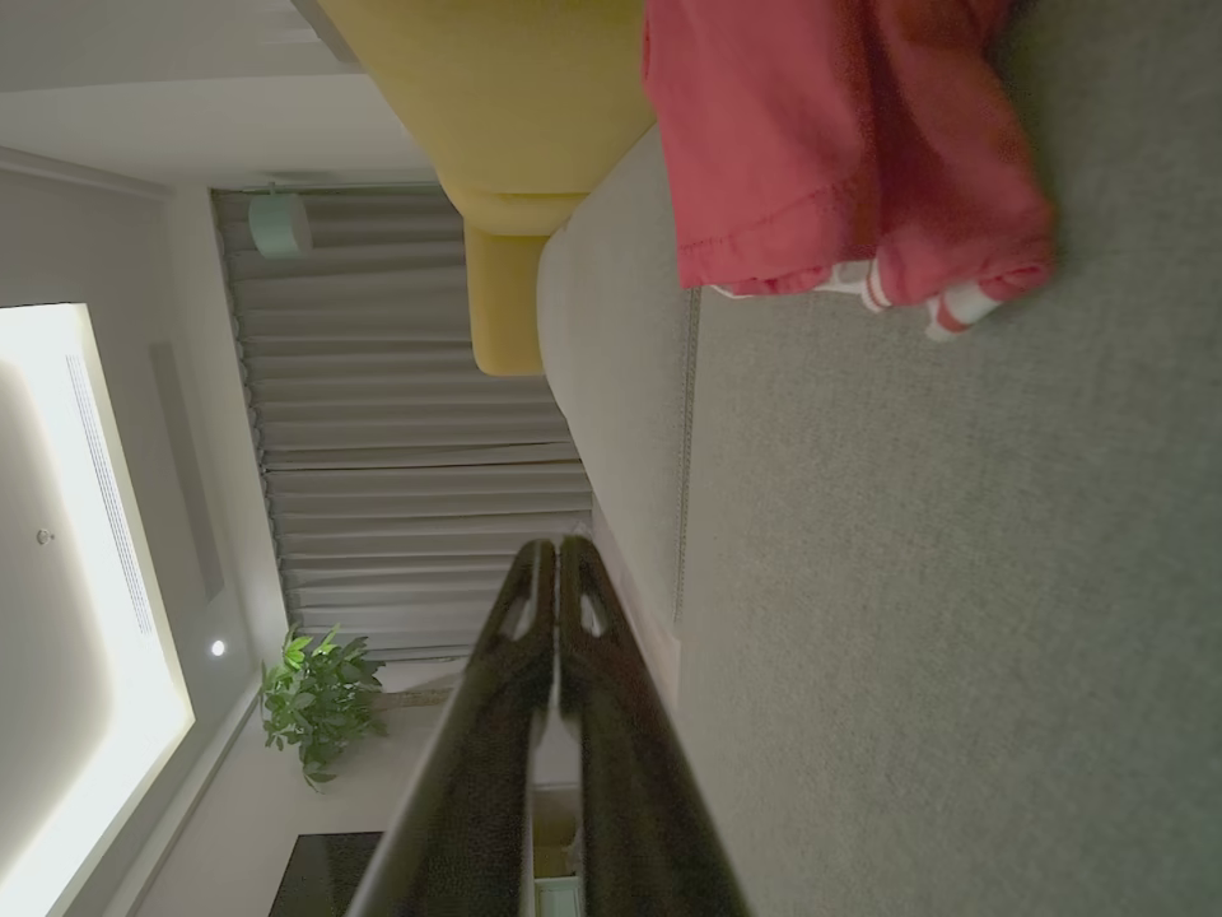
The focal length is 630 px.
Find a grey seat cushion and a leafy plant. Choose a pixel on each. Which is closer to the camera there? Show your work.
Grey seat cushion: pixel (643, 341), depth ~ 63.0 cm
Leafy plant: pixel (321, 685), depth ~ 334.2 cm
Depths: 63.0 < 334.2
Answer: grey seat cushion
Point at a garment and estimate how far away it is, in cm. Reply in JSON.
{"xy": [847, 150], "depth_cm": 13.4}
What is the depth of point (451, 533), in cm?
405.3
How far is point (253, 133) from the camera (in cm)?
210.0
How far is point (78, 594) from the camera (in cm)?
286.6
